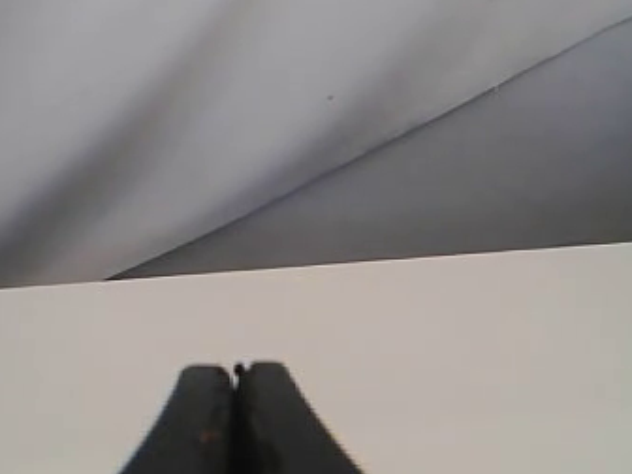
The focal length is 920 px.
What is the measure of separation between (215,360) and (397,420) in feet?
0.425

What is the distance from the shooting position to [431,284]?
692 mm

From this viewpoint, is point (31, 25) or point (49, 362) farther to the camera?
point (31, 25)

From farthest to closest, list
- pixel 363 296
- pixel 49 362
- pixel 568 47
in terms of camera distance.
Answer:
pixel 568 47 > pixel 363 296 > pixel 49 362

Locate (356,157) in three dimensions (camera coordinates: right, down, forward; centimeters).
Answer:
(4.2, -8.5, 98.8)

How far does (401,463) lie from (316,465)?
41.6 cm

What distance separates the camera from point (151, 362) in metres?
0.592

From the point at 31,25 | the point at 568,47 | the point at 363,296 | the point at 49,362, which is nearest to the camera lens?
the point at 49,362

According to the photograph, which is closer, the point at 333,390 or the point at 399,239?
the point at 333,390

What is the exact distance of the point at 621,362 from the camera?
584mm

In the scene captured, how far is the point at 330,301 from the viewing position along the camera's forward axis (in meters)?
0.668

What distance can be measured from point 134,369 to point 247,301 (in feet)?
0.379

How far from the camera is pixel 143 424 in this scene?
52.7 centimetres

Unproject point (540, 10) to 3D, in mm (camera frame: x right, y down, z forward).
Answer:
(229, -233, 978)

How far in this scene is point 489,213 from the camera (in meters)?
1.058

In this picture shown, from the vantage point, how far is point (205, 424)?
9.8 cm

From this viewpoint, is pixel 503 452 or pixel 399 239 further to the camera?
pixel 399 239

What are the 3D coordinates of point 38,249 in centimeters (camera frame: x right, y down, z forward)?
(-28.7, 1.3, 93.6)

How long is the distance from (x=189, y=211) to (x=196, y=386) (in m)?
0.862

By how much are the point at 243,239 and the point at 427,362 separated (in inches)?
17.34

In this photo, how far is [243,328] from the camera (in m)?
0.630

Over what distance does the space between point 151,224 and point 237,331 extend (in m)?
0.359

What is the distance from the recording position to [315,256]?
102.5 cm
